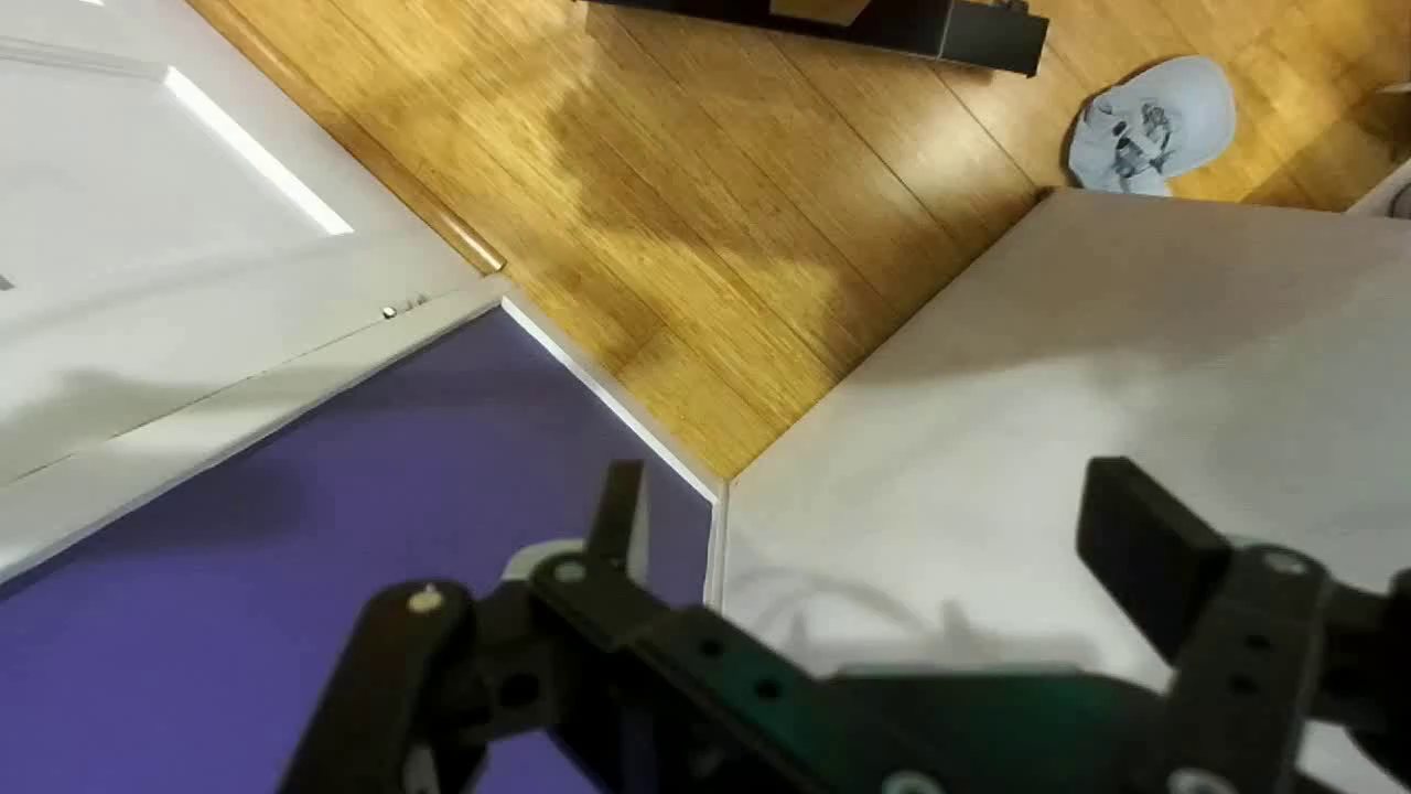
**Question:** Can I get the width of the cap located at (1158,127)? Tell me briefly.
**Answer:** Somewhere near 12.0 cm.

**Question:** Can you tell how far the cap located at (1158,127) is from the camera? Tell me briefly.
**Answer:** Its depth is about 86.8 cm.

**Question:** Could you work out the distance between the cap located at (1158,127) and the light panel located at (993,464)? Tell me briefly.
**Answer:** Just about 48.3 cm.

